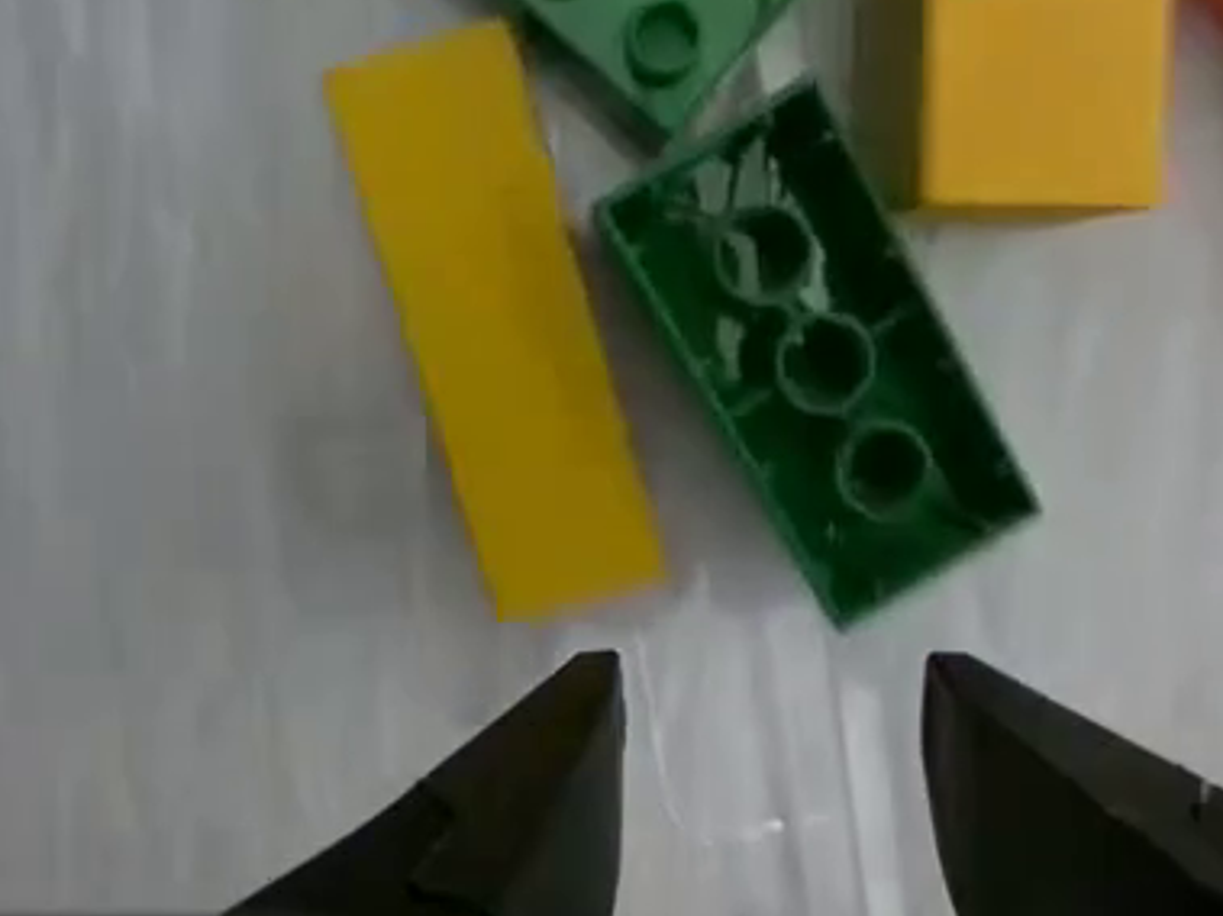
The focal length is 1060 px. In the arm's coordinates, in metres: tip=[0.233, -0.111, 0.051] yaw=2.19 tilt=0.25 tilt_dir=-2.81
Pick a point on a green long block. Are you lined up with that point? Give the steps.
Green long block: pixel (818, 346)
Spot straight below the gripper: (699, 612)
Offset right in the picture ~ 0.013 m
Offset up in the picture ~ 0.039 m
Picture right, in the arm's axes = (cos(yaw), sin(yaw)) = (cos(2.19), sin(2.19)) = (-0.580, 0.814)
Picture up, in the arm's axes = (-sin(yaw), cos(yaw)) = (-0.814, -0.580)
Move = offset right * picture right + offset up * picture up = 0.013 * (-0.580, 0.814) + 0.039 * (-0.814, -0.580) = (-0.039, -0.012) m
New position = tip + move = (0.233, -0.111) + (-0.039, -0.012) = (0.194, -0.123) m
Distance to move = sqrt((-0.039)**2 + (-0.012)**2) = 0.041 m
Lined up (within 0.02 m)? 0.041 >= 0.02, so no
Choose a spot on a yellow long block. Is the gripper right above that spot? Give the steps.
Yellow long block: pixel (488, 317)
Spot straight below the gripper: (699, 612)
Offset right in the picture ~ -0.030 m
Offset up in the picture ~ 0.042 m
Picture right, in the arm's axes = (cos(yaw), sin(yaw)) = (cos(2.19), sin(2.19)) = (-0.580, 0.814)
Picture up, in the arm's axes = (-sin(yaw), cos(yaw)) = (-0.814, -0.580)
Move = offset right * picture right + offset up * picture up = -0.030 * (-0.580, 0.814) + 0.042 * (-0.814, -0.580) = (-0.017, -0.049) m
New position = tip + move = (0.233, -0.111) + (-0.017, -0.049) = (0.216, -0.160) m
Distance to move = sqrt((-0.017)**2 + (-0.049)**2) = 0.052 m
Lined up (within 0.02 m)? 0.052 >= 0.02, so no
